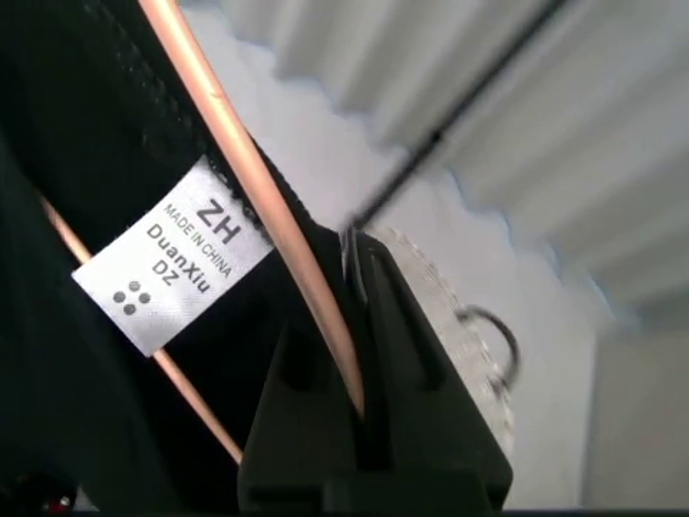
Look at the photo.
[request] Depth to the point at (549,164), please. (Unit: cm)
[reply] 130.5 centimeters
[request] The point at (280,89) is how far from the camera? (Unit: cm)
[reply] 143.4 centimeters
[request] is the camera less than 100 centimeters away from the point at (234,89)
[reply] No
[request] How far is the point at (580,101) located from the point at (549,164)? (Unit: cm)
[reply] 20.3 centimeters
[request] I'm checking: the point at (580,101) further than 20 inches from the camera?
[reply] Yes
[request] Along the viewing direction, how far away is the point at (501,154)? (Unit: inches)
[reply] 53.8 inches
